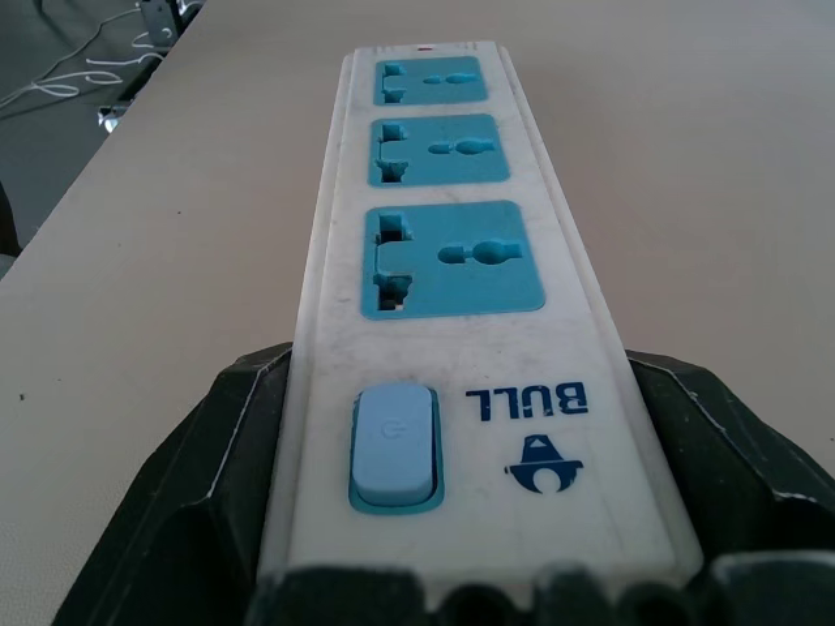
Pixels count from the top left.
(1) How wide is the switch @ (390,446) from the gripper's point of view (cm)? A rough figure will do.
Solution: 1
